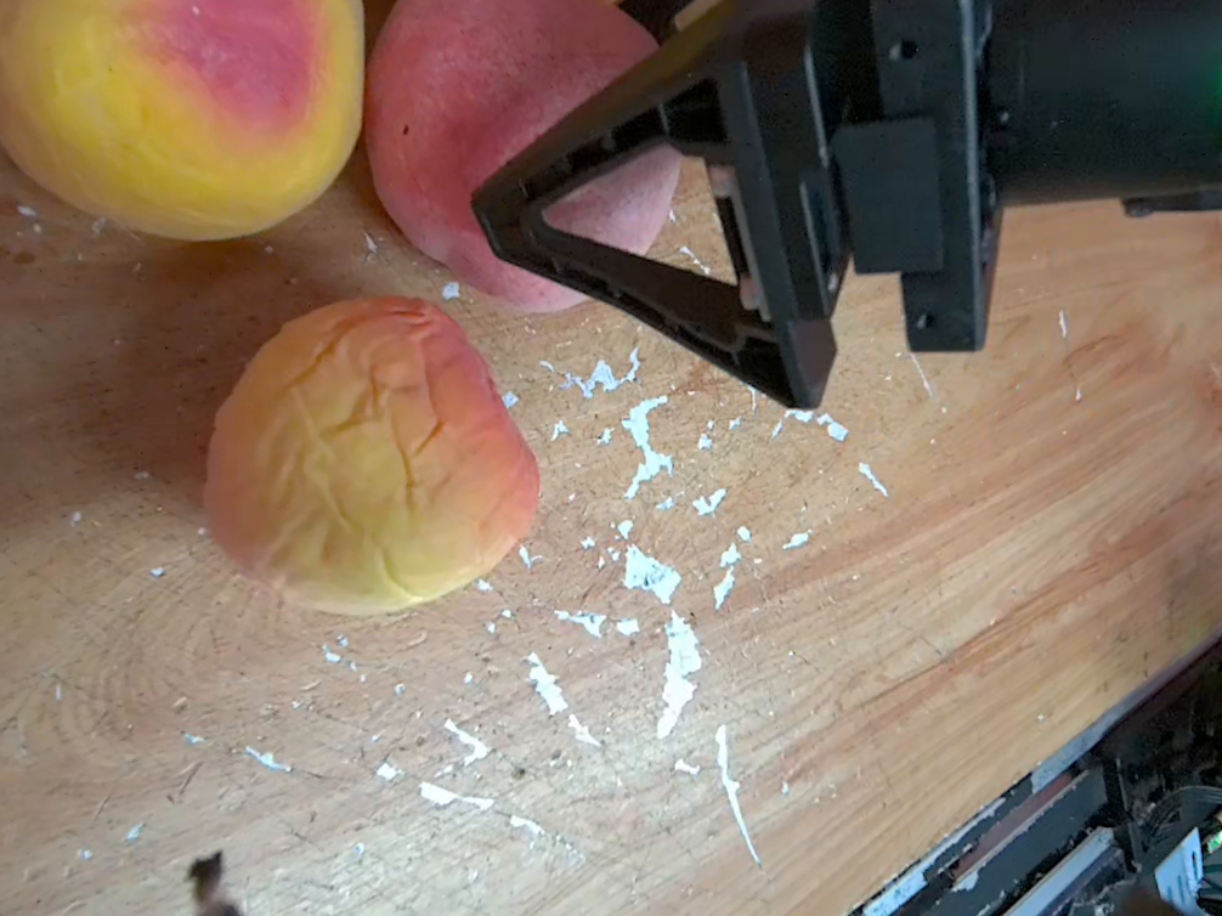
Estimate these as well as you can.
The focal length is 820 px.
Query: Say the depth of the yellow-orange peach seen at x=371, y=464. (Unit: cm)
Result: 16.6
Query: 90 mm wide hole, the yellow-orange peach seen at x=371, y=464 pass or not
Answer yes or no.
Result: yes
